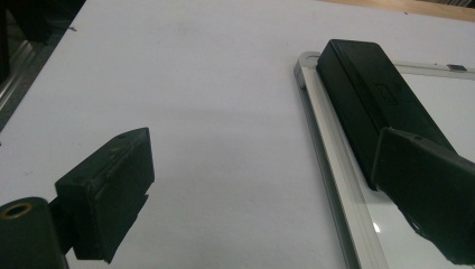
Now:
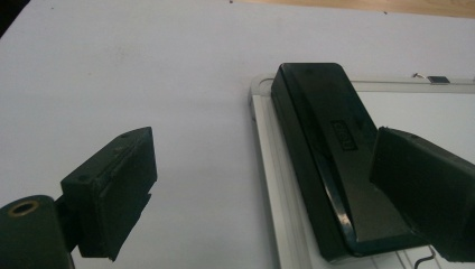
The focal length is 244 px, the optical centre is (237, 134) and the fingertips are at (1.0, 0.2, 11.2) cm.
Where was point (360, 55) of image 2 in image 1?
[387, 45]
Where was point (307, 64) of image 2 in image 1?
[351, 41]
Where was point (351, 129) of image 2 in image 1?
[392, 91]
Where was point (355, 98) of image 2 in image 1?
[394, 69]
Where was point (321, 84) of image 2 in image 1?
[365, 57]
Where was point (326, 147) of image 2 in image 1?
[373, 101]
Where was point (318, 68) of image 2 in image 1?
[361, 45]
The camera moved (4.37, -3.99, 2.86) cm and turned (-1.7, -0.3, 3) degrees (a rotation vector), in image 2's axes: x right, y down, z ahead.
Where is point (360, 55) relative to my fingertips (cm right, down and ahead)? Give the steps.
In image 1: (387, 45)
Lens distortion: small
With the camera's turn undone = (387, 45) rotated by (1.7, 0.3, -3) degrees = (385, 28)
Shift in y = 28 - 55 = -27 px
Pixels from centre = 28 - 134 = -106 px
Depth = (focal length · move down - pixels from centre · move ahead) / shift = (244 · (-3.99) - (-106) · 2.86) / (-27) = (-973.56 - (-303.16)) / (-27) = -670.4 / (-27) = 24.8 cm
Right of the camera = (x - centre x) · depth / focal length = (360 - 237) · 24.8 / 244 = 12.5 cm
Down from the camera = (y - centre y) · depth / focal length = (55 - 134) · 24.8 / 244 = -8.0 cm
Offset = (right, down, depth) - fingertips = (12.5, -8.0, 24.8) - (1.0, 0.2, 11.2) = (11.5, -8.2, 13.6) cm
Is that point where the fingertips would close? no
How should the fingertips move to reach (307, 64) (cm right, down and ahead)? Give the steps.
In image 1: (351, 41)
Lens distortion: small
With the camera's turn undone = (351, 41) rotated by (1.7, 0.3, -3) degrees = (349, 26)
Shift in x = 349 - 307 = 42 px
Pixels from centre = 349 - 237 = 112 px
Depth = (focal length · move right - pixels from centre · move ahead) / shift = (244 · 4.37 - 112 · 2.86) / 42 = (1066.28 - 320.32) / 42 = 745.96 / 42 = 17.8 cm
Right of the camera = (x - centre x) · depth / focal length = (307 - 237) · 17.8 / 244 = 5.1 cm
Down from the camera = (y - centre y) · depth / focal length = (64 - 134) · 17.8 / 244 = -5.1 cm
Offset = (right, down, depth) - fingertips = (5.1, -5.1, 17.8) - (1.0, 0.2, 11.2) = (4.1, -5.3, 6.6) cm
Is that point where the fingertips would close? no
